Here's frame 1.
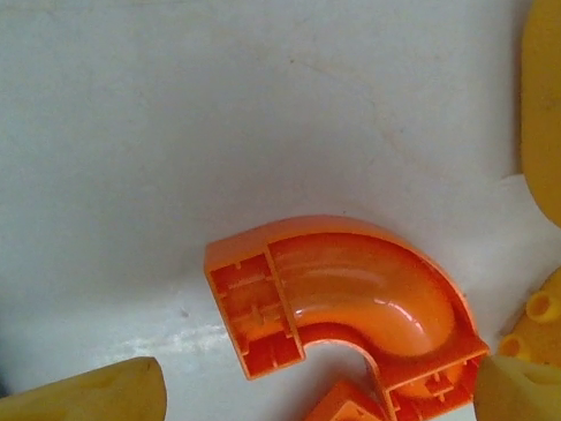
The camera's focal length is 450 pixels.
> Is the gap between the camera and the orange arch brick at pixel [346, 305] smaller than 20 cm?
yes
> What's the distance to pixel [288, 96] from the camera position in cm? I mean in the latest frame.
11.5 cm
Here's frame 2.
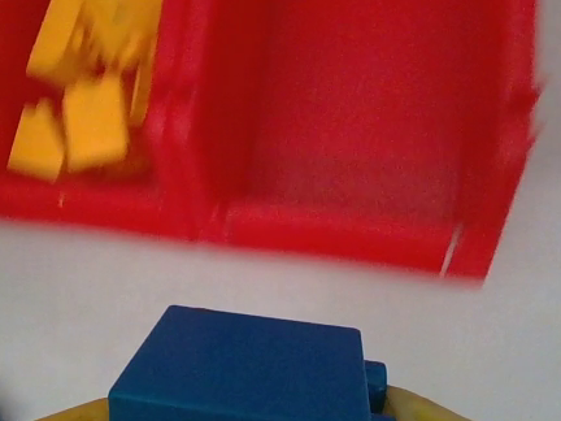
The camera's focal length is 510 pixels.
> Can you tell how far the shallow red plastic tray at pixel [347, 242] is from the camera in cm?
20.8 cm
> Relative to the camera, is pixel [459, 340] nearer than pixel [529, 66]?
no
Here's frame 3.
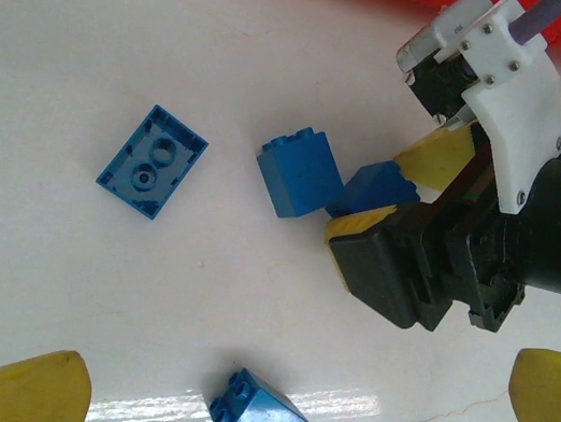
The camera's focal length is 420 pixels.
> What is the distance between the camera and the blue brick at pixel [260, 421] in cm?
21.0 cm
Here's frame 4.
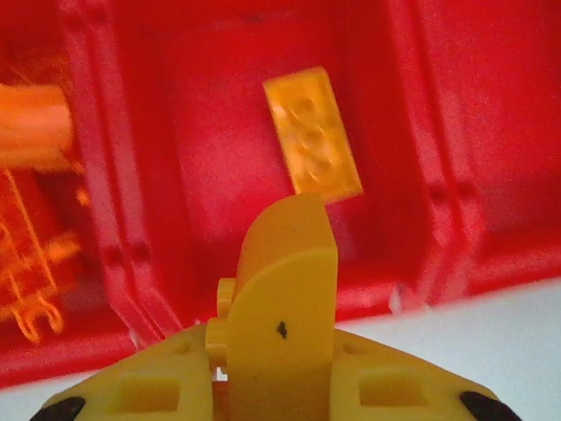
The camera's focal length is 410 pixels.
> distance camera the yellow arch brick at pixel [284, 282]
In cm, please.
6.6 cm
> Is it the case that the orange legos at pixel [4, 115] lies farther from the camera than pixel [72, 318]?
no
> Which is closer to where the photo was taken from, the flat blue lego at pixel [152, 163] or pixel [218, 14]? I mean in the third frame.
the flat blue lego at pixel [152, 163]
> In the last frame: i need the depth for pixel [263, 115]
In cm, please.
22.3 cm
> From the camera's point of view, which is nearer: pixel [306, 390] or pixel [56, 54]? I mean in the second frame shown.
pixel [306, 390]
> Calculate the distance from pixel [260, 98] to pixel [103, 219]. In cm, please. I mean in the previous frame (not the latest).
11.0 cm
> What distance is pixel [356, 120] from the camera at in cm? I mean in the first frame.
11.9 cm
